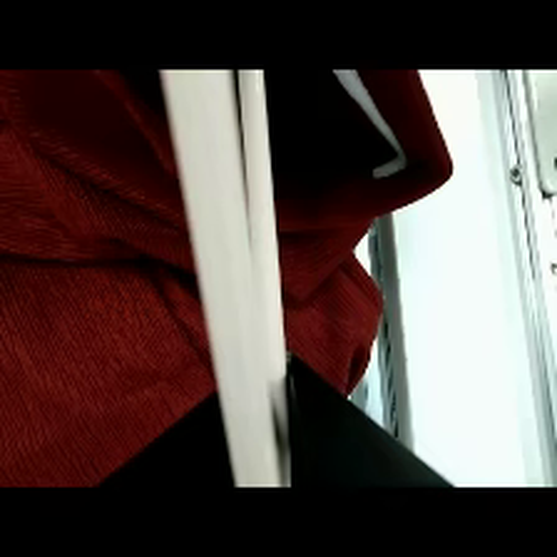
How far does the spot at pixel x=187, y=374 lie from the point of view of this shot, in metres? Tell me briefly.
The camera is separated from the spot at pixel x=187, y=374 by 0.221 m.
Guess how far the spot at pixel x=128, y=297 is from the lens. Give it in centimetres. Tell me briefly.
From the lens, the spot at pixel x=128, y=297 is about 22.0 cm away.
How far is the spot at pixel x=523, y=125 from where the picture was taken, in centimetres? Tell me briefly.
Looking through the camera, the spot at pixel x=523, y=125 is about 33.2 cm away.
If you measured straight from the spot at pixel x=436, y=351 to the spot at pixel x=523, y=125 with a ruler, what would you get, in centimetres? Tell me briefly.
distance from the spot at pixel x=436, y=351 to the spot at pixel x=523, y=125 is roughly 13.9 cm
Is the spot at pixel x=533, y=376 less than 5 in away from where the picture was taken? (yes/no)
No
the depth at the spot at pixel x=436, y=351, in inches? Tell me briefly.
The spot at pixel x=436, y=351 appears at a camera distance of 11.9 in.
